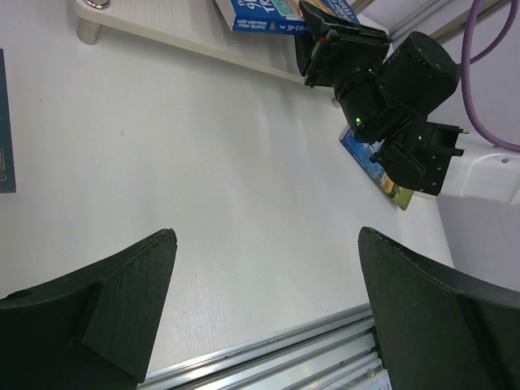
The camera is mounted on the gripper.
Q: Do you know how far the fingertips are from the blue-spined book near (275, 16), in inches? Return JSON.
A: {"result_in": 13.7}
